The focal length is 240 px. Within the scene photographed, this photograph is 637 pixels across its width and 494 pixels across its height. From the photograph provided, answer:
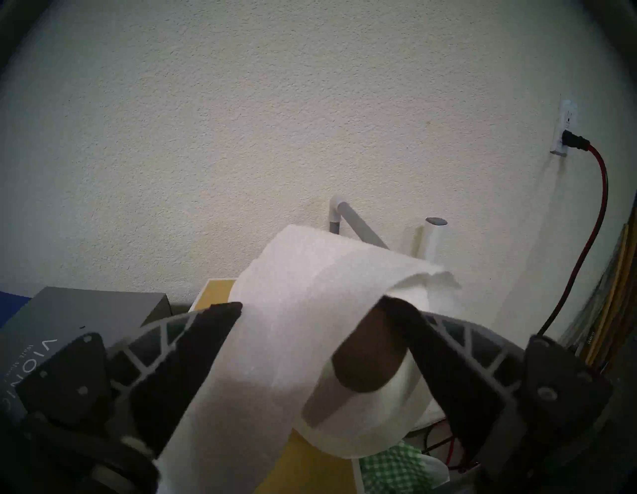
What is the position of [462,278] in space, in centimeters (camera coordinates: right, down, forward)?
(29.6, 7.3, 46.3)

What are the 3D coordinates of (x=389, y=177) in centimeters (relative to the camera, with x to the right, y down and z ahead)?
(10.4, -9.1, 33.2)

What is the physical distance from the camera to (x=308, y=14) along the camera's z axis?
8.79 inches

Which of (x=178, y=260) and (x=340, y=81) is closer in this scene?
(x=340, y=81)

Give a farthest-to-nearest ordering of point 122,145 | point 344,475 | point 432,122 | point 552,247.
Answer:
point 552,247 > point 432,122 > point 122,145 > point 344,475

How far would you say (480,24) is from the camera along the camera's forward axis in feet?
0.816

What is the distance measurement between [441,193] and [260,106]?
0.286 meters

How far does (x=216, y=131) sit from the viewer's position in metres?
0.263

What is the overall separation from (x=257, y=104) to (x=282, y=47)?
0.219 feet

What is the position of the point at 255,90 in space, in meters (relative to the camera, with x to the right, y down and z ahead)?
(-0.065, -0.167, 0.252)

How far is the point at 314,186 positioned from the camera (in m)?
0.317

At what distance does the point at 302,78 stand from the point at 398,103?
0.123m

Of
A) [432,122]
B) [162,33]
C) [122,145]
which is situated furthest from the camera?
[432,122]

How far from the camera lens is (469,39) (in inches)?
10.18

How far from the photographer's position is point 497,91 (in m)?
0.299

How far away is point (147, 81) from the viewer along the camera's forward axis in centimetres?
22.2

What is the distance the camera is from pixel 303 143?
289mm

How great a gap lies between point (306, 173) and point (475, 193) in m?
0.283

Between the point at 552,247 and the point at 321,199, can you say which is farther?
the point at 552,247

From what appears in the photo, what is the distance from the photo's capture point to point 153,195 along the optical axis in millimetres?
280

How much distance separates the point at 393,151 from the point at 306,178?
12.2 centimetres

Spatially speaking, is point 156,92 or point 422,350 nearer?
point 422,350

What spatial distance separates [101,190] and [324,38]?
12.60 inches
